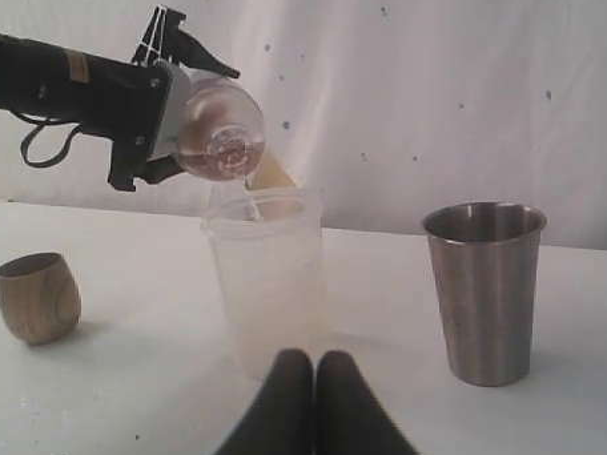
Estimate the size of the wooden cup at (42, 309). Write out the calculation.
Actual size ≈ 9.6 cm
Edges: (25, 257), (52, 340)
Size in pixels = √((52 - 25)² + (340 - 257)²) = 87 px
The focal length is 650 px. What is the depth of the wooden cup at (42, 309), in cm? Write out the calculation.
Depth = focal length · actual size / size in pixels = 650 · 9.6 / 87 = 71.7 cm
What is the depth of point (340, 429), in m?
0.090
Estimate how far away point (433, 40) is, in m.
0.765
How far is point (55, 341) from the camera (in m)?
0.700
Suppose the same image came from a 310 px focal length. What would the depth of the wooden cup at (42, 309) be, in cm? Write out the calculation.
Depth = focal length · actual size / size in pixels = 310 · 9.6 / 87 = 34.2 cm
